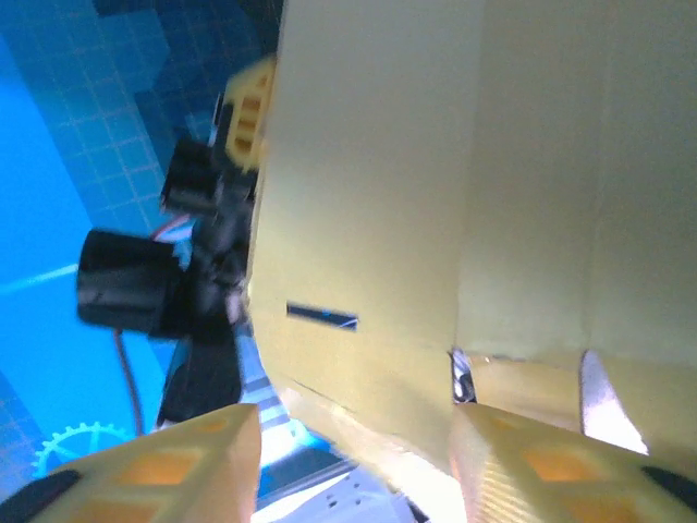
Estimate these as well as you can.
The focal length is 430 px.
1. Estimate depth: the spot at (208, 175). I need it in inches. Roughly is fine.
Along the camera's viewing axis, the spot at (208, 175) is 11 inches out.
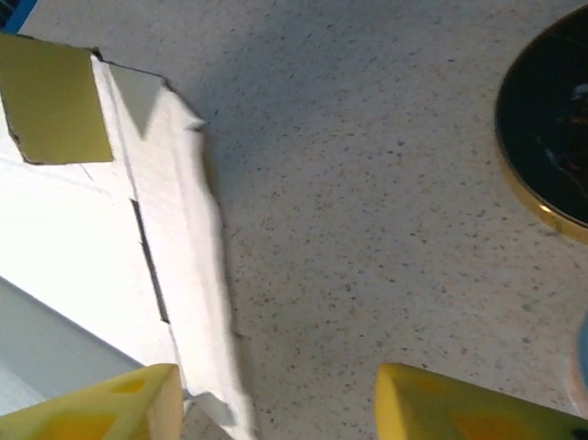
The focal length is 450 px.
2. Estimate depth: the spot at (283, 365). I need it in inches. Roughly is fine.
Along the camera's viewing axis, the spot at (283, 365) is 11 inches out.
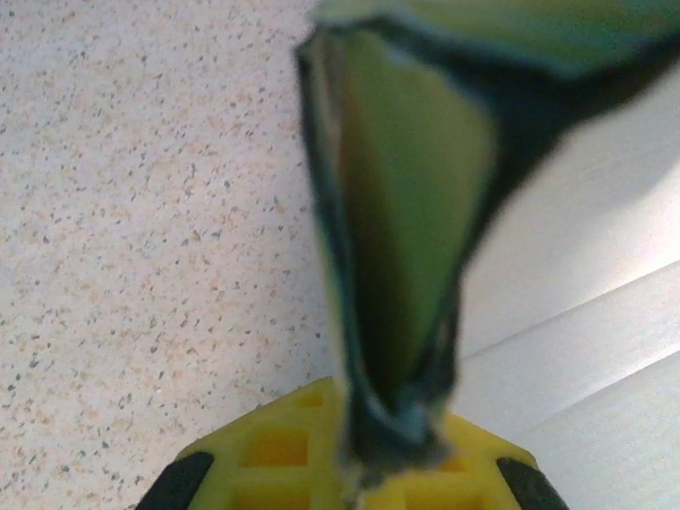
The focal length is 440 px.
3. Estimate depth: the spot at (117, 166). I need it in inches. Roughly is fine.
Along the camera's viewing axis, the spot at (117, 166) is 9 inches out.
